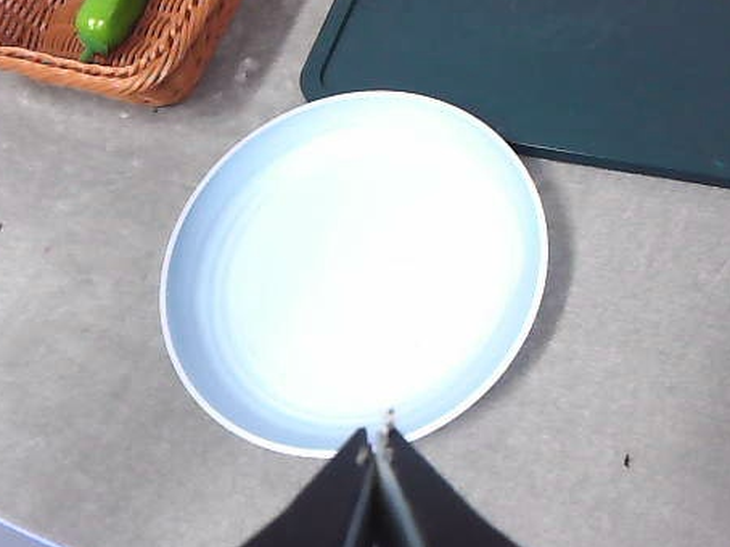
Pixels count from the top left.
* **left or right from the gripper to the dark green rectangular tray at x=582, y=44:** right
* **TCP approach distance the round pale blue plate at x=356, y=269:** 25.9 centimetres
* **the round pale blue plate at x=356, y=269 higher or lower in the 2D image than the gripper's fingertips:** higher
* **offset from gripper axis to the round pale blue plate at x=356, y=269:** 1.1 centimetres left, then 4.8 centimetres down
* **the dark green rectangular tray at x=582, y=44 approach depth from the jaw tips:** 31.4 centimetres
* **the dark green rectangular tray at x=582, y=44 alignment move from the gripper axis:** 11.2 centimetres right, then 6.2 centimetres up
